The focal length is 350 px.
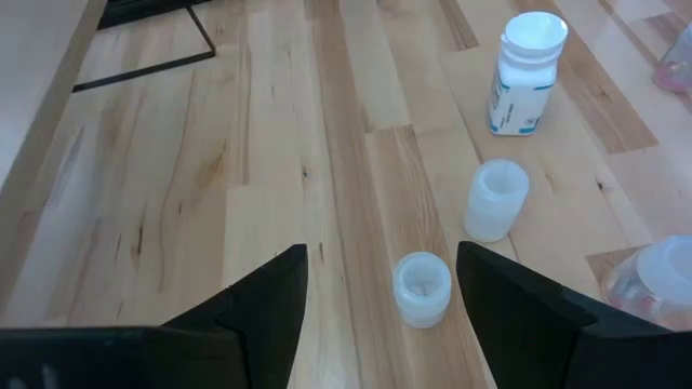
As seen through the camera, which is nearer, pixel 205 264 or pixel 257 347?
pixel 257 347

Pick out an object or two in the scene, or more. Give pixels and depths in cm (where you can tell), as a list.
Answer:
- labelled white bottle (522, 74): 24.1 cm
- small clear bottle (421, 286)

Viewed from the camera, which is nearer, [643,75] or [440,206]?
[440,206]

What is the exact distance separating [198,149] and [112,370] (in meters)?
0.341

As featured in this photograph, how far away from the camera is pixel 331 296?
0.827ft

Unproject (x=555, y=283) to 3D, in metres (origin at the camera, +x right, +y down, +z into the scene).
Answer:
(0.045, 0.019, 0.076)

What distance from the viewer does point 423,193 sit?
280 mm

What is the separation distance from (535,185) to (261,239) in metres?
0.220

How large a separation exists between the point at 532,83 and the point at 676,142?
0.129 metres

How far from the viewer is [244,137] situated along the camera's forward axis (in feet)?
1.130

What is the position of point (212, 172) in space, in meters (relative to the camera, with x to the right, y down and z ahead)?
(-0.129, -0.025, 0.329)

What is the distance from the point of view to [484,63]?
1.109 ft

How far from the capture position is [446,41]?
36.2 cm

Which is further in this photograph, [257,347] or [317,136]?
[317,136]

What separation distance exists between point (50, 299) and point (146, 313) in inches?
3.79

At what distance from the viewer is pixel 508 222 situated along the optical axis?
224mm

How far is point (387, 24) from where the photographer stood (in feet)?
1.287

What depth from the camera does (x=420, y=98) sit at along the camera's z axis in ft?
1.082
